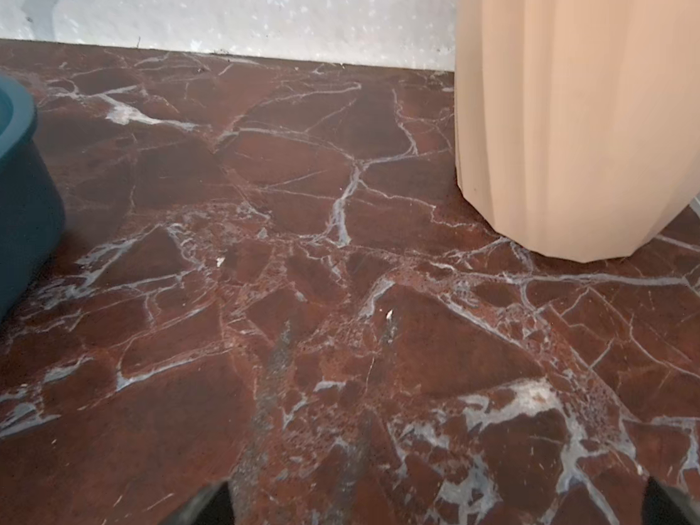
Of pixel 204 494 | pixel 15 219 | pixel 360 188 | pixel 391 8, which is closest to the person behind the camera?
pixel 204 494

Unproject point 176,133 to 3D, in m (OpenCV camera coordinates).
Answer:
(-0.123, -0.088, 0.343)

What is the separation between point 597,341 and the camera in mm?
220

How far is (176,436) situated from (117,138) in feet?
0.73

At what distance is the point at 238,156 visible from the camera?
326mm

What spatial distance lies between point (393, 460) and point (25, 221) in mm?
201

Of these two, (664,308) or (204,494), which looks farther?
(664,308)

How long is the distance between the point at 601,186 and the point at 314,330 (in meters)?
0.17

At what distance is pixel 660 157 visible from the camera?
7.01 inches

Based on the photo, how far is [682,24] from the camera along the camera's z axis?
0.14 meters

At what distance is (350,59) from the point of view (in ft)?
1.50

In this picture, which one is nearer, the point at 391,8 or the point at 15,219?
the point at 15,219

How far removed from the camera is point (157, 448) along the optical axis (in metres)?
0.20

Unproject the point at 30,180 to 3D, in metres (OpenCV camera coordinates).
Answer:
(-0.146, -0.036, 0.234)

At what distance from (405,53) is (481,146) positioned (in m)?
0.26

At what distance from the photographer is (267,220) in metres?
0.28

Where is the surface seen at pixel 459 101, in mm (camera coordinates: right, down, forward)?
(68, -93, 254)

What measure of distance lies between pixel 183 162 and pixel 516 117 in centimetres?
22.9

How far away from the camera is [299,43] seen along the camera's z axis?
451 millimetres

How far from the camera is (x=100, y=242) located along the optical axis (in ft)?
0.90

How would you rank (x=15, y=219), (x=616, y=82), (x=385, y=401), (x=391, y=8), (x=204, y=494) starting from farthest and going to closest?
1. (x=391, y=8)
2. (x=15, y=219)
3. (x=385, y=401)
4. (x=616, y=82)
5. (x=204, y=494)

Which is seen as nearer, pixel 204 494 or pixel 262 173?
pixel 204 494

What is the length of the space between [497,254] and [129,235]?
0.729ft
